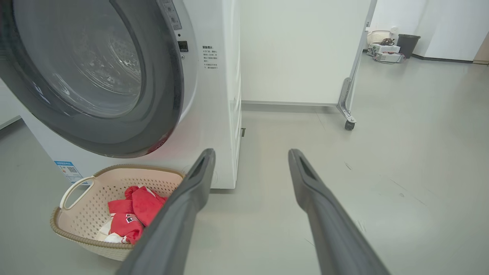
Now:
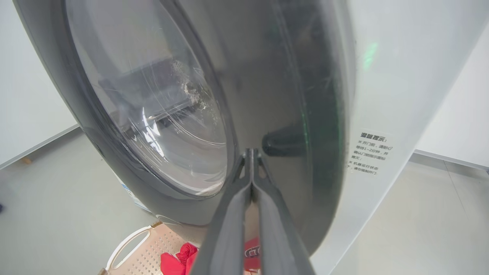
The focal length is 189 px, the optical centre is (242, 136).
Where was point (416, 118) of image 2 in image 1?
[216, 35]
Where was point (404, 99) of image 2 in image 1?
[209, 28]
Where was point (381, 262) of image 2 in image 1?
[283, 169]
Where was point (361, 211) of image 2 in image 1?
[222, 91]
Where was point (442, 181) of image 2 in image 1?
[317, 120]
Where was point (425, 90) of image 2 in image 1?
[213, 23]
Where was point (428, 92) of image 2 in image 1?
[214, 23]
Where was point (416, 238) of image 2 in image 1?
[303, 152]
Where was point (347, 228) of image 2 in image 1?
[222, 107]
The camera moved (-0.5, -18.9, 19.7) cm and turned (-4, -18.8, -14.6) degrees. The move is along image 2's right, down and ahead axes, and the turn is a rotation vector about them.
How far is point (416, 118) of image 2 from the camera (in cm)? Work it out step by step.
Same point in image 1: (216, 35)
Lens distortion: too large to triangulate
Depth by eye ≈ 12.2 cm
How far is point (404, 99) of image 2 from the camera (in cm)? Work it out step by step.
Same point in image 1: (209, 28)
Lens distortion: too large to triangulate
Depth by eye ≈ 12.0 cm
